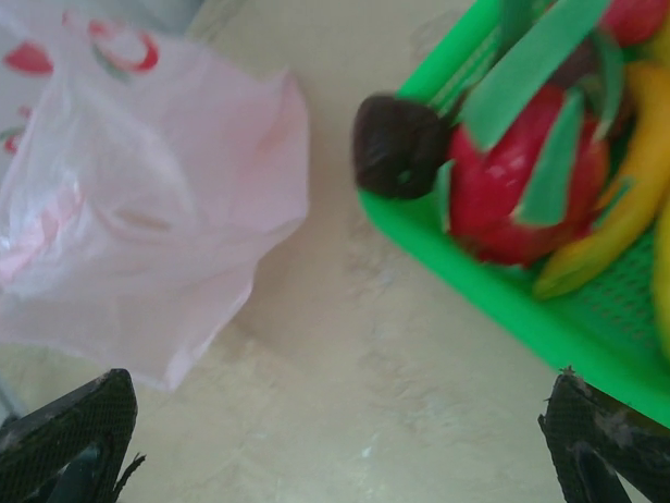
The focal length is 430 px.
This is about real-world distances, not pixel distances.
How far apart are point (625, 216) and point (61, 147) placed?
12.14 inches

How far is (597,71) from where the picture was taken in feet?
0.664

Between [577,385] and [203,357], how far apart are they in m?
0.383

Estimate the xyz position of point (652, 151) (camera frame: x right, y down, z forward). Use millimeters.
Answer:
(191, -60, 254)

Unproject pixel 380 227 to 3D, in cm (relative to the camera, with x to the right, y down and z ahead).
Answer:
(2.7, -1.5, 26.0)

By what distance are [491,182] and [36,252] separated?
23.4 centimetres

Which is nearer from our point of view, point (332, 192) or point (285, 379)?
point (285, 379)

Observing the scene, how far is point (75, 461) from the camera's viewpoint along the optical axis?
0.080m

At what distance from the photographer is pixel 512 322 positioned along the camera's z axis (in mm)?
201

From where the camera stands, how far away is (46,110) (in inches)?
8.23

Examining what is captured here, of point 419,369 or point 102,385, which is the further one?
point 419,369

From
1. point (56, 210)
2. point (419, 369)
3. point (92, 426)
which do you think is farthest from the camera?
point (419, 369)

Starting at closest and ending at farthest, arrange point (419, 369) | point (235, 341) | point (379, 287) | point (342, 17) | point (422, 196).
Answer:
point (422, 196), point (419, 369), point (379, 287), point (235, 341), point (342, 17)

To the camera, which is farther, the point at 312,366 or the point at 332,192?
the point at 332,192

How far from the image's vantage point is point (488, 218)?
9.05 inches

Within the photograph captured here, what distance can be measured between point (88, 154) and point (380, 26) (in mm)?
377

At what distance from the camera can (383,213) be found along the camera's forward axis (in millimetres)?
259

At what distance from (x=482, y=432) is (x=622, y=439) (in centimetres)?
22.8

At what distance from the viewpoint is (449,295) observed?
1.051ft

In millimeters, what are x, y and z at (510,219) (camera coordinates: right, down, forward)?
(91, -17, 221)

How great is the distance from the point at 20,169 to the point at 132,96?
6.8cm

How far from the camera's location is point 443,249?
239mm

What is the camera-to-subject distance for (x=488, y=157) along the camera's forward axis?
8.52 inches
